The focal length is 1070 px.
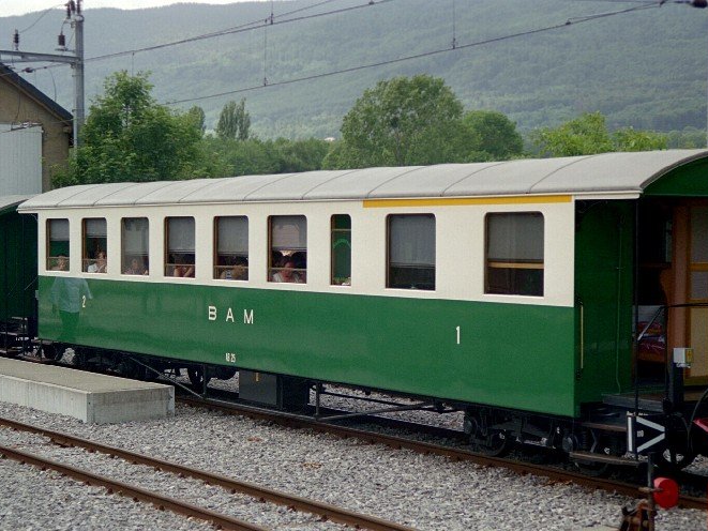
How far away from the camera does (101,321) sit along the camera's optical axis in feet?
55.2

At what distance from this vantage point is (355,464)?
38.1ft

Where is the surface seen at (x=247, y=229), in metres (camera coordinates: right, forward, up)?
(-1.38, 13.91, 0.47)

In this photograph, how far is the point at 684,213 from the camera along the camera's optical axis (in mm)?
10336

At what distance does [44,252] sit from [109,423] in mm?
4919

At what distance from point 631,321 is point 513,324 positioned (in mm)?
1140

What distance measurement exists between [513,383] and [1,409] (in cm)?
867

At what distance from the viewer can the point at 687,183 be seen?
32.1 ft

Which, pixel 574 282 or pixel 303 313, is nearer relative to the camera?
pixel 574 282

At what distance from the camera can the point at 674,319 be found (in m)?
10.4

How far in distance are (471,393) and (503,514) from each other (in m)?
1.77

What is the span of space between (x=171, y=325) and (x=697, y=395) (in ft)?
26.0

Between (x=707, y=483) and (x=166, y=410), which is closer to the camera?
(x=707, y=483)

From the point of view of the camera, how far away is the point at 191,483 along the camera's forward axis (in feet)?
35.3

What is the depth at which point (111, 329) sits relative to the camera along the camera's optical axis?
54.5ft

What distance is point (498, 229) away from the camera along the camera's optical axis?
1054 centimetres

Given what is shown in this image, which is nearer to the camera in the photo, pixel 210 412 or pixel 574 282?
pixel 574 282

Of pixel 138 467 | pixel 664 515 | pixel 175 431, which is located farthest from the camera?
pixel 175 431

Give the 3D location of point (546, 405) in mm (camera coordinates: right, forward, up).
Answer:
(1811, 10037, -1313)

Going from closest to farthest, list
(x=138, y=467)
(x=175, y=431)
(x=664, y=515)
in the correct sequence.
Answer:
(x=664, y=515) → (x=138, y=467) → (x=175, y=431)

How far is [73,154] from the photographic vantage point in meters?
30.8

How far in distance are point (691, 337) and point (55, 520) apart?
612 cm

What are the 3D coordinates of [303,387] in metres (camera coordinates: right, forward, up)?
(-0.66, 14.15, -1.61)
